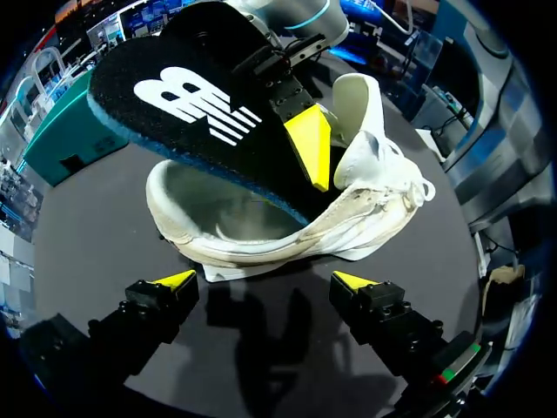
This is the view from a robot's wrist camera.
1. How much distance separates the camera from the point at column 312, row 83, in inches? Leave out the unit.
13.4
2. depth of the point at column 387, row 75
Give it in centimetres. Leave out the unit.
201.0
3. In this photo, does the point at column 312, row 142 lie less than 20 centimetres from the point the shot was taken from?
Yes.
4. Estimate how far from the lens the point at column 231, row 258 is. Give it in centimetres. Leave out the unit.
10.3
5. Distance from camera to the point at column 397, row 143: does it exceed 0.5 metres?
No.
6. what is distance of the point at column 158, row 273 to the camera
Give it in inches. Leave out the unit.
6.6
